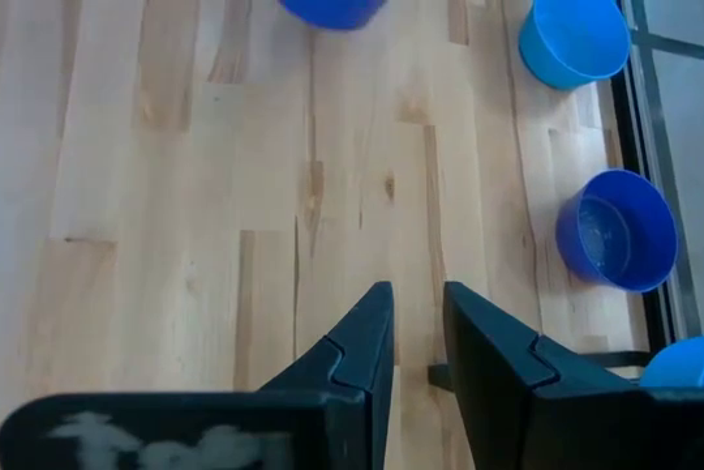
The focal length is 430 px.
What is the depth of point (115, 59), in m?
0.342
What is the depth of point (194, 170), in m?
0.342
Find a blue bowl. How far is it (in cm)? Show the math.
Position in the image: (574, 33)
Opposite edges: (519, 44), (630, 44)
Span in pixels = 630 - 519 = 111 px
True span ~ 11.8 cm
Distance from the camera = focal length * true span / span in pixels = 430 * 11.8 / 111 = 45.7 cm
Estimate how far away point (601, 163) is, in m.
0.467
